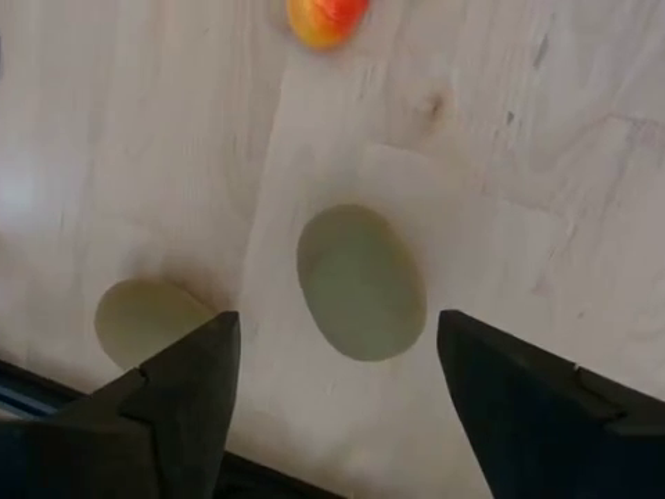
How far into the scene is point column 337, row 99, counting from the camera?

approx. 218 millimetres

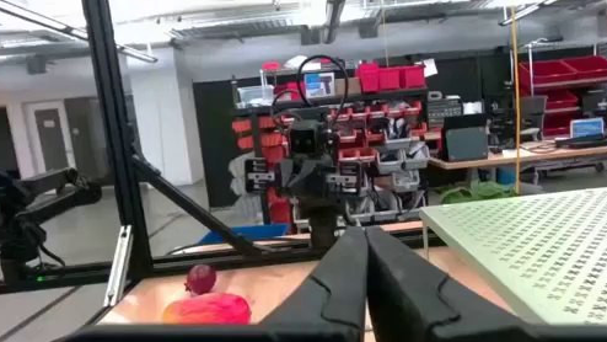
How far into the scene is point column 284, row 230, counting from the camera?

approx. 2601 millimetres

